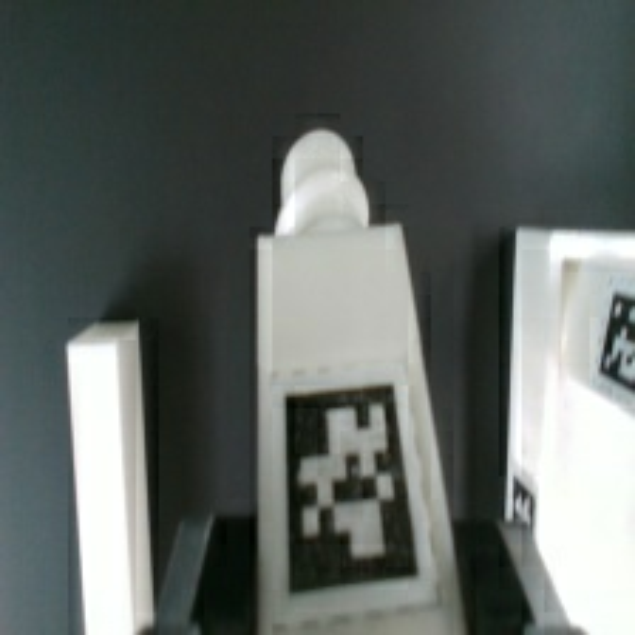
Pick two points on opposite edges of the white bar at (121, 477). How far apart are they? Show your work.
Physical span ≈ 3.1 cm
Endpoints: (76, 480), (147, 476)
Span in the image = sqrt((147 - 76)^2 + (480 - 476)^2) = 71 px
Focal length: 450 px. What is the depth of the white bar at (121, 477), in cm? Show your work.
Distance = focal length * physical span / span in the image = 450 * 3.1 / 71 = 19.6 cm
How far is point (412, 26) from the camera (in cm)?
22.2
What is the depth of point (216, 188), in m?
0.219
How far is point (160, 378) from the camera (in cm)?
22.2
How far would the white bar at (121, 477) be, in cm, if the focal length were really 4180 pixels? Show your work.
Distance = focal length * physical span / span in the image = 4180 * 3.1 / 71 = 182.5 cm
